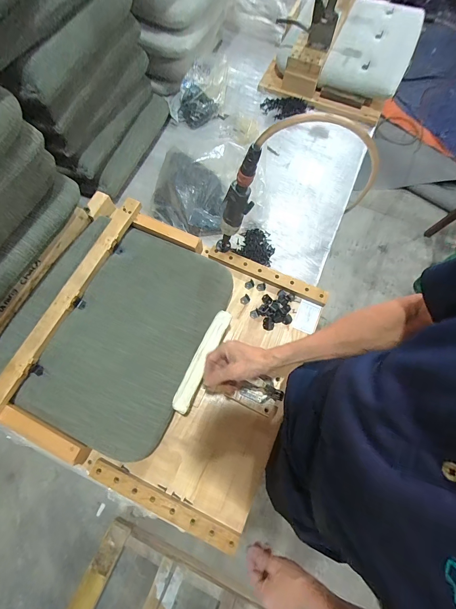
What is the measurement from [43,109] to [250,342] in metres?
0.621

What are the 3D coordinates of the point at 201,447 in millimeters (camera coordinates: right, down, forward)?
(-52, 281, 573)

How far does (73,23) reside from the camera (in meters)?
0.560

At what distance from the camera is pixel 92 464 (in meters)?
0.547

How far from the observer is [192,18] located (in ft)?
2.444

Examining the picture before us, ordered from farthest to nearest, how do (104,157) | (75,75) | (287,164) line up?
(287,164) → (104,157) → (75,75)

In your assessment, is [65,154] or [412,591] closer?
[412,591]

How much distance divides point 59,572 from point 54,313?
3.807 feet

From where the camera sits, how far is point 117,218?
2.148 ft

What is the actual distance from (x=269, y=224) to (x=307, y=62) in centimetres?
49.8

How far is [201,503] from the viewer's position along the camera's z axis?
0.541 m

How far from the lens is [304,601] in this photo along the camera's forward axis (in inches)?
16.77

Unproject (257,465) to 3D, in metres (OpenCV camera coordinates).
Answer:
(0.059, 0.315, 0.569)

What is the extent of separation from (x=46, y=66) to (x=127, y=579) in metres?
1.568

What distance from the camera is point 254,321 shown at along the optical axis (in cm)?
66.1

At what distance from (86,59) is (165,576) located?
1.502 m

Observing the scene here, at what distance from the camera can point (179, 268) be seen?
0.625 m

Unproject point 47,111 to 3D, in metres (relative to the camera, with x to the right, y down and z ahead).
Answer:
(-0.350, -0.374, 0.563)

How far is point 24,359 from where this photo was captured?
0.545 m

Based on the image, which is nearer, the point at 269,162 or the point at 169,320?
the point at 169,320

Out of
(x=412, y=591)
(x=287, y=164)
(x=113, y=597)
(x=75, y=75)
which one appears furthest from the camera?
(x=113, y=597)

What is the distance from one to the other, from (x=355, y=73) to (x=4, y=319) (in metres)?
1.149
